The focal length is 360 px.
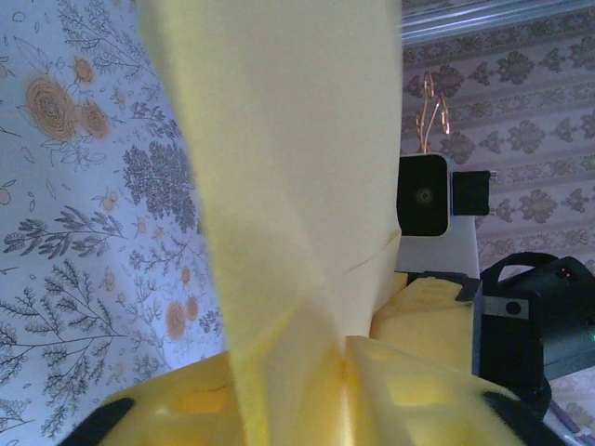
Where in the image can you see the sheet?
[280,158]

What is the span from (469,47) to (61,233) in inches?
32.51

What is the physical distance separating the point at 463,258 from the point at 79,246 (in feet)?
0.81

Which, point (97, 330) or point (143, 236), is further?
point (143, 236)

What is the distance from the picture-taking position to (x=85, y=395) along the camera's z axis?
238 millimetres

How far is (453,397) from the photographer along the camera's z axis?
63 millimetres

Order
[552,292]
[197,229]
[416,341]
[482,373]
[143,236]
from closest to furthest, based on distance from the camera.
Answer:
[416,341]
[482,373]
[552,292]
[143,236]
[197,229]

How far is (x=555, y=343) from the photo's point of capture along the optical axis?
21.0 cm

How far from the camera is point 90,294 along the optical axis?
25.7 centimetres

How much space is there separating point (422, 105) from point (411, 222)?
681mm

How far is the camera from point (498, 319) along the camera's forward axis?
0.17 meters

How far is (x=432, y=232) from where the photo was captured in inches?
7.01

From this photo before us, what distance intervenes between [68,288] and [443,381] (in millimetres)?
249

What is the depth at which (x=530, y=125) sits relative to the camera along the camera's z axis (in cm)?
72.3

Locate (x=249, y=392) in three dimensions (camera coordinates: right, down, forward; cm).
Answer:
(-1.0, 3.1, 6.7)

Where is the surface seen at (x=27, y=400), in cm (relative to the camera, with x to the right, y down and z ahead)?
(-15.1, 9.8, 19.9)

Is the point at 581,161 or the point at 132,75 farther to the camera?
the point at 581,161

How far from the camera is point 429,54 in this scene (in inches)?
30.73
